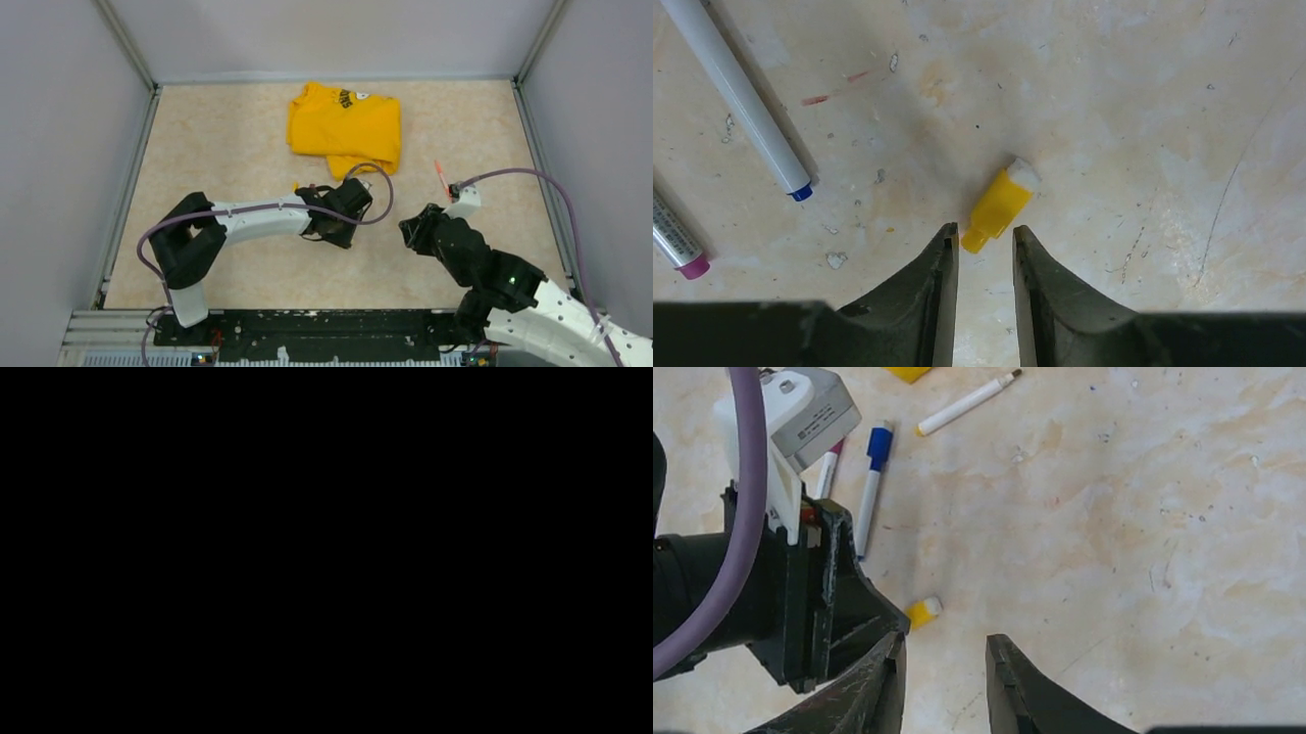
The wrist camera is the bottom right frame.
* **distance from camera to the yellow cap at [924, 609]:** 34.1 centimetres
* **the white pen at [965, 404] forward offset from fingertips along the gripper's axis:** 24.2 centimetres
* **end effector approach offset of the blue-capped pen at [871, 491]:** 21.7 centimetres
* **required lateral move for the yellow cap at [924, 609]:** left
* **the blue-capped pen at [871, 491] offset left or right of the gripper:** 6.3 centimetres left
